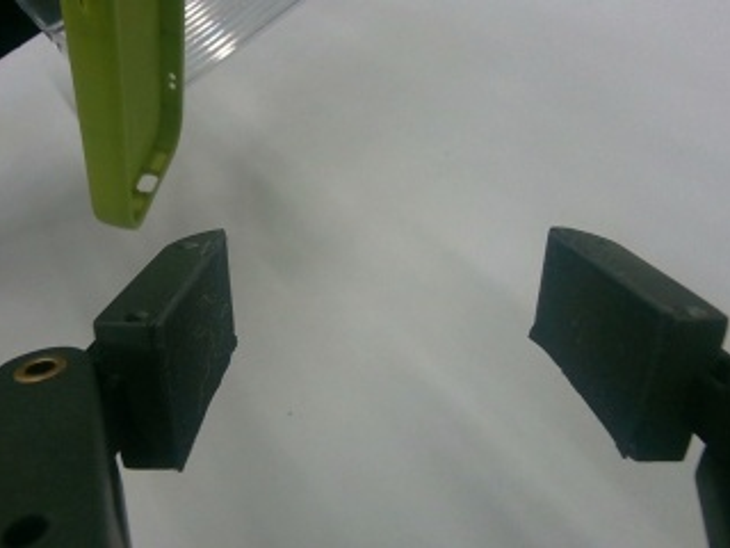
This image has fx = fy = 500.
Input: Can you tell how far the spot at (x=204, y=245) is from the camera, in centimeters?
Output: 9.4
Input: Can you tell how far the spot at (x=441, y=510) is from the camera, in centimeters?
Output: 16.3
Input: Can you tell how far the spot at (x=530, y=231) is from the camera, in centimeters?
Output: 20.9
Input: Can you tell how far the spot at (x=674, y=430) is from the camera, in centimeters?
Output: 7.7
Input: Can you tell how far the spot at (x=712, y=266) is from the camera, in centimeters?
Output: 18.3
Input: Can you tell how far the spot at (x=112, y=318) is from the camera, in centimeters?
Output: 6.9
